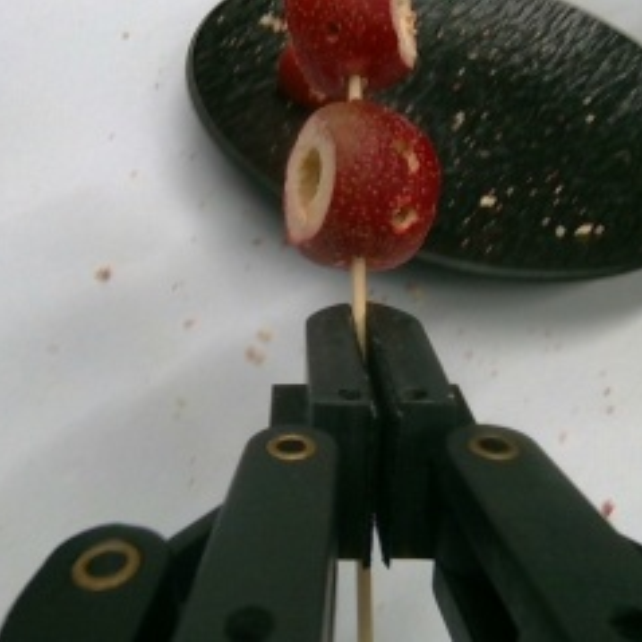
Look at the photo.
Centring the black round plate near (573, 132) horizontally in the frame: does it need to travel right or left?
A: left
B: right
A: left
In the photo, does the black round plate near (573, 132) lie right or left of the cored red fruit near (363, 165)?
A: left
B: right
B: right
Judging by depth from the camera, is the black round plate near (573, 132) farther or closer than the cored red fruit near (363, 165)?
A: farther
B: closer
A: farther
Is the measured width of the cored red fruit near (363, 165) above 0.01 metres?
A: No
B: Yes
B: Yes
